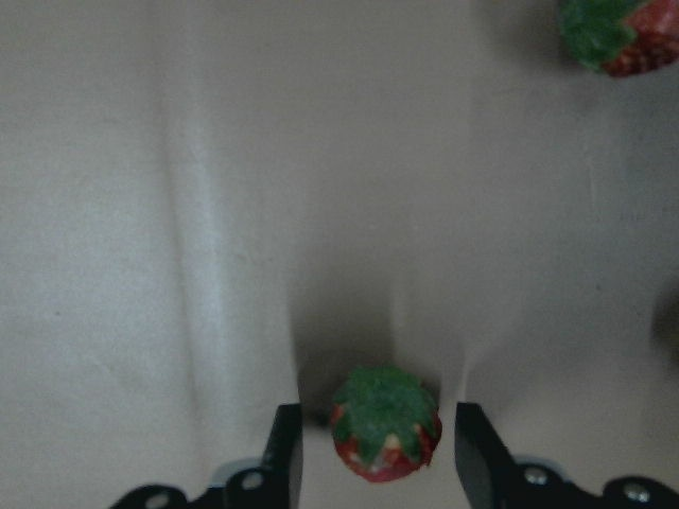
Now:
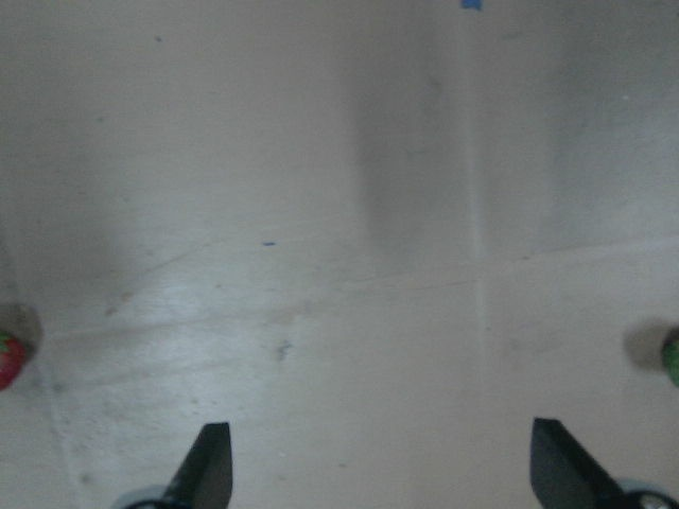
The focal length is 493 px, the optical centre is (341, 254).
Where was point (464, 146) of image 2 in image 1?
out of view
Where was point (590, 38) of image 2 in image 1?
out of view
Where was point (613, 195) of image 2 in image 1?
out of view
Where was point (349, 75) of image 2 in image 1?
out of view
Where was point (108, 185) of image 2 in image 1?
out of view
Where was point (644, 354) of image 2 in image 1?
[528, 25]
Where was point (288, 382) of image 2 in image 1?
out of view
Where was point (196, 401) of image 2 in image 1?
out of view
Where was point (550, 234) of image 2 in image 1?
out of view
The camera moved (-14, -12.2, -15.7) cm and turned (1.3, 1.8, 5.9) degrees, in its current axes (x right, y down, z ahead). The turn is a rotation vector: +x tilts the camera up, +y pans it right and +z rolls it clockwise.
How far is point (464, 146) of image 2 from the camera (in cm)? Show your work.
In image 1: out of view, so can't triangulate
Depth ≈ 25.6 cm
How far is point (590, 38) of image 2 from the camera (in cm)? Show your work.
In image 1: out of view, so can't triangulate
Depth ≈ 24.7 cm
